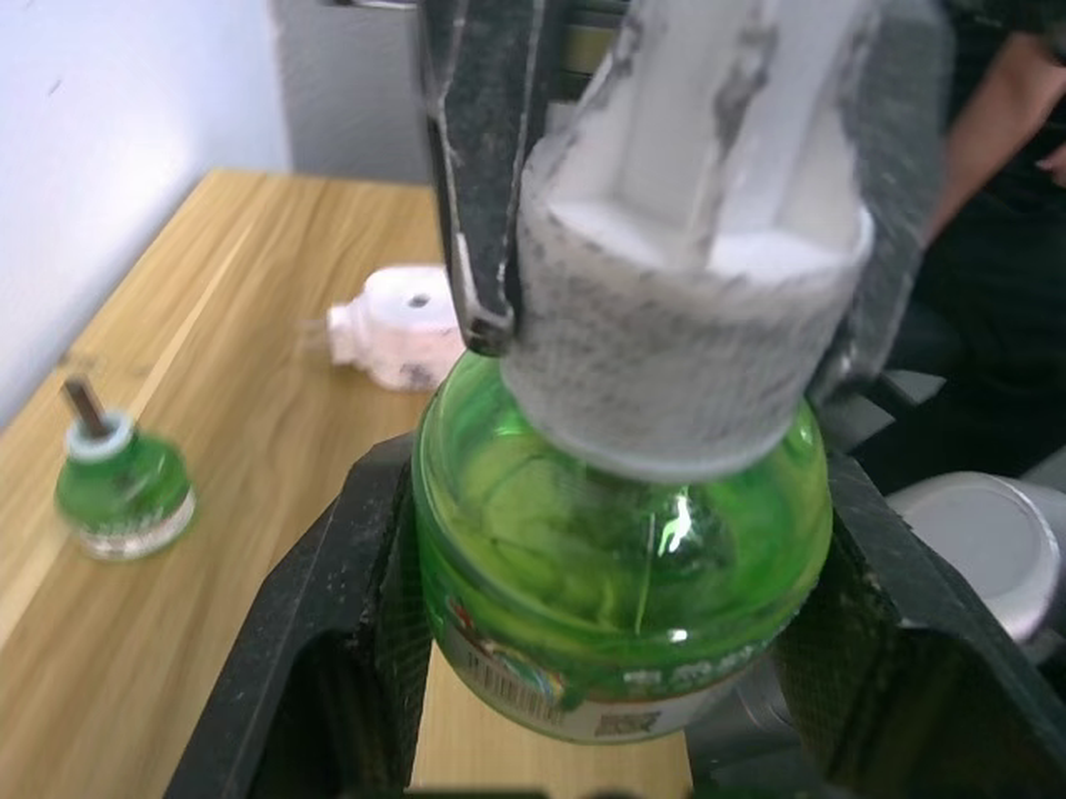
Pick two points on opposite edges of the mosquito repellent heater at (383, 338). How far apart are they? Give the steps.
True size ≈ 6.5 cm
Edges: (383, 268), (383, 387)
Apparent size = 387 - 268 = 119 px
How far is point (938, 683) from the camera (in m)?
0.058
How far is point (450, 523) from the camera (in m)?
0.063
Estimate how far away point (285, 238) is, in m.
0.434
